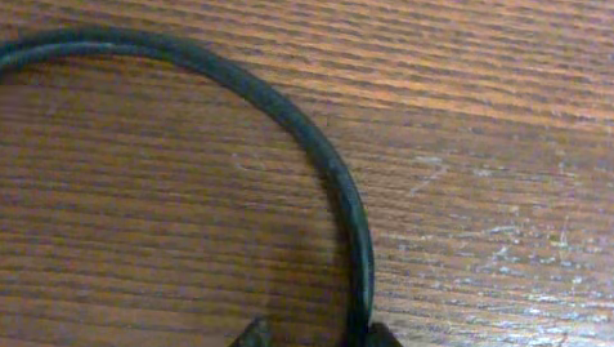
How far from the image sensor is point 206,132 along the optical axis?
0.103 meters

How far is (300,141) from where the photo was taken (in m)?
0.099

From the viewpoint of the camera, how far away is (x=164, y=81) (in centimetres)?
10.3

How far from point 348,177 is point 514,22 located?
0.056 m

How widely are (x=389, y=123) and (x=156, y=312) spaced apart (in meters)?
0.073

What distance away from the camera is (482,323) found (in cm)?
9.9

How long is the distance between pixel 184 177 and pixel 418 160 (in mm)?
57

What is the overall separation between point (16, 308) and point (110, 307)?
0.075 ft

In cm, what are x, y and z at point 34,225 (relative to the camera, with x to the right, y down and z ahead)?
(-6.6, 1.3, 10.3)

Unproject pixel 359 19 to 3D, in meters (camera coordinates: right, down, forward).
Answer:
(0.013, -0.037, 0.102)

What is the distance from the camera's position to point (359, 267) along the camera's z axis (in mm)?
97

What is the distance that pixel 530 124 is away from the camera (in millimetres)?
100

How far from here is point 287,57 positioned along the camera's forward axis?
4.05 inches

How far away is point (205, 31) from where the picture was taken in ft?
0.340

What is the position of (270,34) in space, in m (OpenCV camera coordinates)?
(-0.009, -0.033, 0.103)

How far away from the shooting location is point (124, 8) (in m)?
0.104

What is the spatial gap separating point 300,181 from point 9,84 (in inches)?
2.93

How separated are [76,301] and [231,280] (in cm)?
3.8
